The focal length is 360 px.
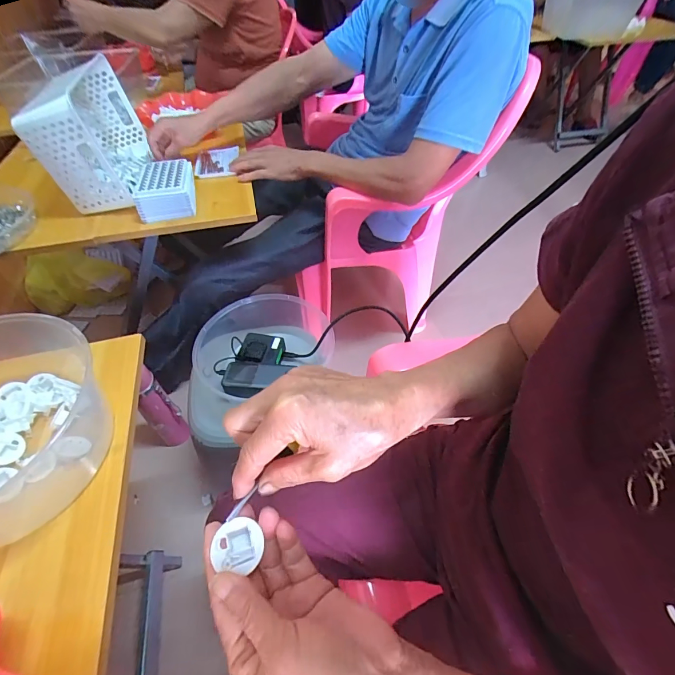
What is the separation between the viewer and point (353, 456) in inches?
8.72

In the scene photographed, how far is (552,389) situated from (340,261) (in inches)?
28.46

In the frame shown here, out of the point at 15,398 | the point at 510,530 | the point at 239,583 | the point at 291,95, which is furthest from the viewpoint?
the point at 291,95

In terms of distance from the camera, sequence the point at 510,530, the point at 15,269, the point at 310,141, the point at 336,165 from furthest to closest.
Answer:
the point at 15,269
the point at 310,141
the point at 336,165
the point at 510,530

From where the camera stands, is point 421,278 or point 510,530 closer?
point 510,530

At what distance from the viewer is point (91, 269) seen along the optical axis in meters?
1.152

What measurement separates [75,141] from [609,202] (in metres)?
0.742

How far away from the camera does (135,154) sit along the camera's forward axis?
2.776ft

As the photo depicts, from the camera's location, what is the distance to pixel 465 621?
0.359m

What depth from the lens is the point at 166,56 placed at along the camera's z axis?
4.202ft

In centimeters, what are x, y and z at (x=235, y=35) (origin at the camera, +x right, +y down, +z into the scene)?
(-29.8, -88.4, 105.2)

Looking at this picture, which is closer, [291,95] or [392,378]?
[392,378]

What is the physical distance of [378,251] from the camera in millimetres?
919

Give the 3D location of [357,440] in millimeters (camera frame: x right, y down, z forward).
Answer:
(12, 62, 219)

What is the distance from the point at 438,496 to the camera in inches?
16.08

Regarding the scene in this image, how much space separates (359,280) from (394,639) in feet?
3.243

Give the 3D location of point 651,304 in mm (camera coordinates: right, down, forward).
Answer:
(144, -15, 171)

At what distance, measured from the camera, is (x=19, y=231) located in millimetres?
681

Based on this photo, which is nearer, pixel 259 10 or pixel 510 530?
pixel 510 530

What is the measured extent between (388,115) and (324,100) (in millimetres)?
1144

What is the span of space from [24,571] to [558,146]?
2.626 meters

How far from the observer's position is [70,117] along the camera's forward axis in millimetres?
559

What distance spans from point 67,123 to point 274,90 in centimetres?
41.8
